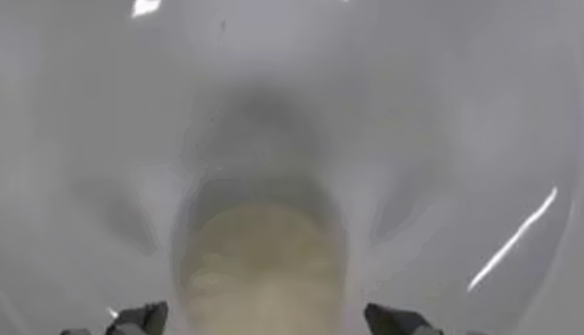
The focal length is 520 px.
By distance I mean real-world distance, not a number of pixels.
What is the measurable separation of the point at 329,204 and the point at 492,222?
0.090 meters

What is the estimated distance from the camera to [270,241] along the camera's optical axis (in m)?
0.259

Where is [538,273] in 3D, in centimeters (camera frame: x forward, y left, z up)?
(29.1, -13.2, -5.7)

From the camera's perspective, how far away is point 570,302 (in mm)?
300

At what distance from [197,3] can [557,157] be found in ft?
0.702

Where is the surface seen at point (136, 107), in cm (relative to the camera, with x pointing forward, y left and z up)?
(26.8, 8.1, 3.1)

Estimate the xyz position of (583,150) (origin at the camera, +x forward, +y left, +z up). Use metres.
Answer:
(0.310, -0.163, 0.009)

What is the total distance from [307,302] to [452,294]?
84 millimetres

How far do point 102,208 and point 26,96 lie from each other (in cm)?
6.7

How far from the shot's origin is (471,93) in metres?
0.298

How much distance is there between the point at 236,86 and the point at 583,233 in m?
0.210

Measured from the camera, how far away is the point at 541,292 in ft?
0.955

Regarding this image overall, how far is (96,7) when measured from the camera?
26.6 centimetres

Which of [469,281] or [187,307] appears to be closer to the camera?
[187,307]

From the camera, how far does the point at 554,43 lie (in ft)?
1.014

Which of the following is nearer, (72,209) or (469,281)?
(72,209)

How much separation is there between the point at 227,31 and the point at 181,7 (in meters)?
0.027

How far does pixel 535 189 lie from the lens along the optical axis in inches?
11.72

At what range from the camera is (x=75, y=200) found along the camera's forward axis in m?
0.254

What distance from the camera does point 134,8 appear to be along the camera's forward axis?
27.1 cm

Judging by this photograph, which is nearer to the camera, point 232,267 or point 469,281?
point 232,267
